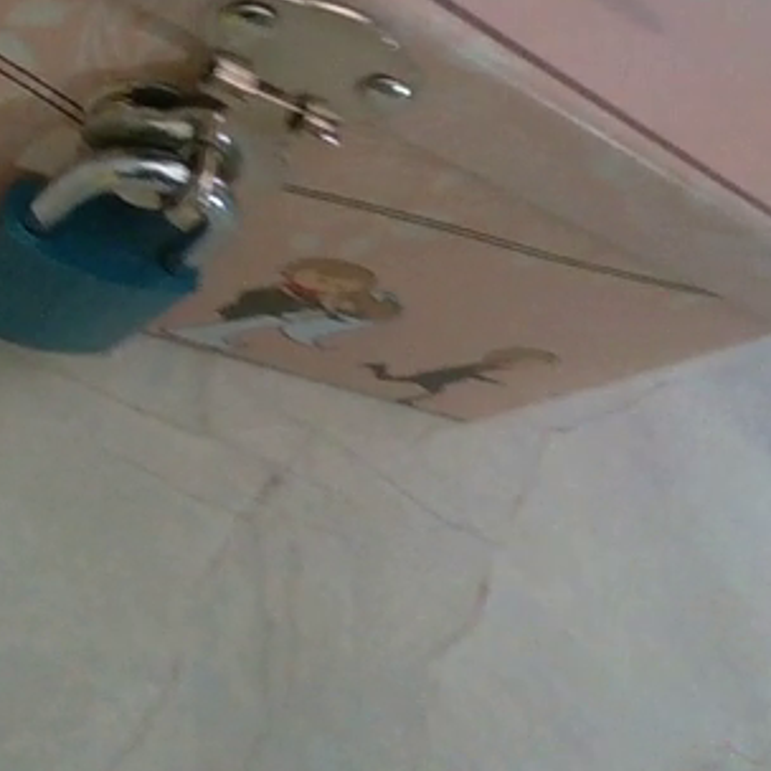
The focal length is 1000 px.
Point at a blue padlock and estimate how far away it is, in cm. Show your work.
Location: (69, 265)
Edge pixels: (11, 188), (167, 310)
Size in pixels = sqrt((167 - 11)^2 + (310 - 188)^2) = 198 px
Real size: about 2.3 cm
Depth = focal length * real size / size in pixels = 1000 * 2.3 / 198 = 11.6 cm
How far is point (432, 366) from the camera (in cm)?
17.2
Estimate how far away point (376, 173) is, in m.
0.115
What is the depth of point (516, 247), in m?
0.131
